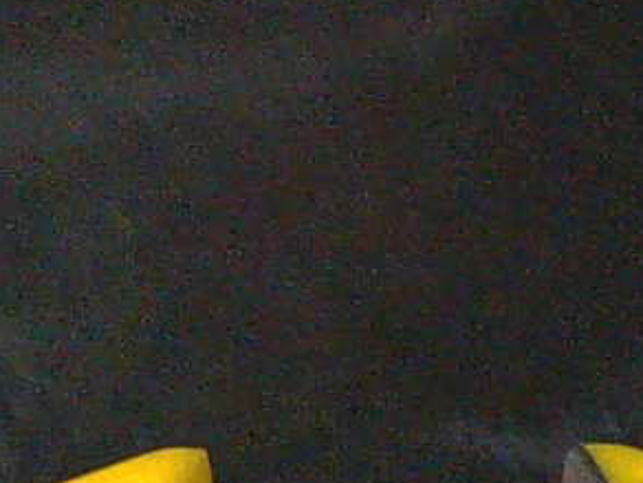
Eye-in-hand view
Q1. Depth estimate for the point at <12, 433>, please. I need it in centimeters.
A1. Roughly 20.8 centimeters.

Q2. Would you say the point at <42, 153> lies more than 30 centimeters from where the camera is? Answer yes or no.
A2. no

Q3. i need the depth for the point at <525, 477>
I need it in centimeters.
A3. Roughly 13.6 centimeters.

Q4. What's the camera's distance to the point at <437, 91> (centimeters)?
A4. Its depth is about 13.5 centimeters.

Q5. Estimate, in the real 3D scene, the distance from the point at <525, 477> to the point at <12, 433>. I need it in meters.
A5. It comes to 0.125 meters.

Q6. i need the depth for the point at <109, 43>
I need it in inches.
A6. The depth is 6.9 inches.

